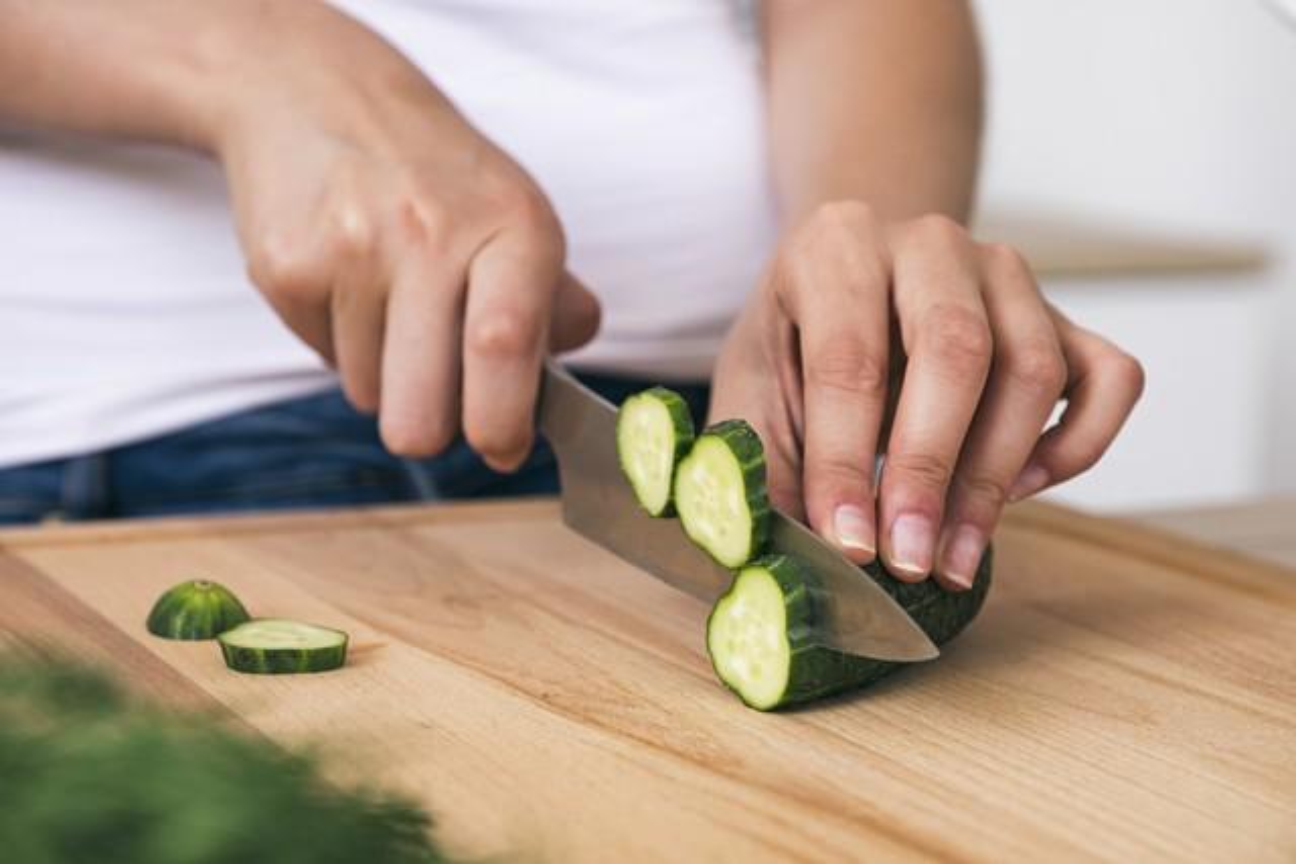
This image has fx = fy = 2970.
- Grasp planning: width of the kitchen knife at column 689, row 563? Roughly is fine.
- around 4 cm
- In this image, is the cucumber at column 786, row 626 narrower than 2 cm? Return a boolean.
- false
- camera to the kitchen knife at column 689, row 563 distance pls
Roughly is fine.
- around 97 cm
